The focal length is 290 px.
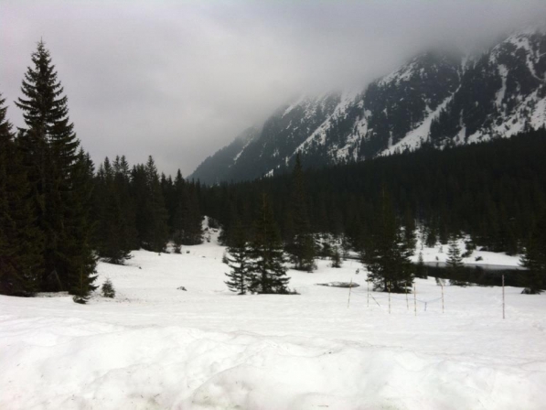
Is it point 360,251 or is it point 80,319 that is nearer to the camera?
point 80,319

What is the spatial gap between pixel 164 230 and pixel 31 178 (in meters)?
40.6

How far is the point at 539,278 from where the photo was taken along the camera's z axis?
2696 centimetres

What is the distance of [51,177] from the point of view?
673 inches

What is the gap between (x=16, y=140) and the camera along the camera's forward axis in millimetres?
16765

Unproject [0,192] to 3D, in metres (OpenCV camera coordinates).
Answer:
(-13.34, -0.60, 14.36)

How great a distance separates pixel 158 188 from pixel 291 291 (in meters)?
43.6

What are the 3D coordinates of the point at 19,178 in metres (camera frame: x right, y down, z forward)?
(-13.03, -1.34, 15.09)

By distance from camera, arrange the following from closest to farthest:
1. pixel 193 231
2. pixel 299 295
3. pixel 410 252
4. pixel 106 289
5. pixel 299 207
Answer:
pixel 106 289
pixel 299 295
pixel 410 252
pixel 299 207
pixel 193 231

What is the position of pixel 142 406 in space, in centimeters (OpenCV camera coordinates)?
(-186, 287, 417)

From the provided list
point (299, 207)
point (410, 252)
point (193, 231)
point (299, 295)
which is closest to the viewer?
point (299, 295)

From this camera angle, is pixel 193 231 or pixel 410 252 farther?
pixel 193 231

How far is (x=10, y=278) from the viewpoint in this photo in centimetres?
1414

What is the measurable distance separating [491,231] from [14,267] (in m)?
92.4

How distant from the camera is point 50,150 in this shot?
17.3 metres

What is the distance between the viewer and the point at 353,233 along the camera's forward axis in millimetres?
75332

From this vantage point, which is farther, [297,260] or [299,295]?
[297,260]

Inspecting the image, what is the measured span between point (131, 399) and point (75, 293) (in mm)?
14967

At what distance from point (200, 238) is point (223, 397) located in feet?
223

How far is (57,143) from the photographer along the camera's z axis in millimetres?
17480

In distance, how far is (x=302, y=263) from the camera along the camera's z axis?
47396 mm

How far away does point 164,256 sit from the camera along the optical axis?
45754 millimetres

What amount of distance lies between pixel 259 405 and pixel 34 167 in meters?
19.2
